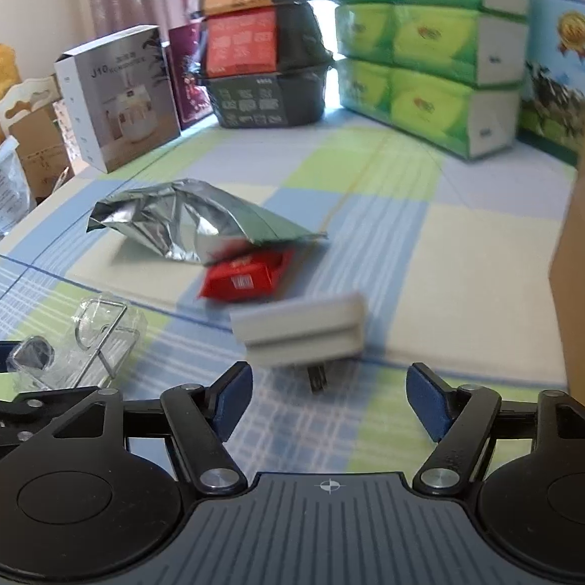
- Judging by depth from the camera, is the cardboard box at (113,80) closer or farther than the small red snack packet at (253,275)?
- Farther
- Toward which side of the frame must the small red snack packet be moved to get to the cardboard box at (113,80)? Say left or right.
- Left
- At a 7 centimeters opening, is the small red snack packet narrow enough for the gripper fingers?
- Yep
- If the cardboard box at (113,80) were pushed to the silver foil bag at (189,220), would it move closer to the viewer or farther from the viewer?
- Closer
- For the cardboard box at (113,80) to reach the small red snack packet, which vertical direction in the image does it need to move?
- Down
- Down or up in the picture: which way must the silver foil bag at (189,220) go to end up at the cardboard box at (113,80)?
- Up
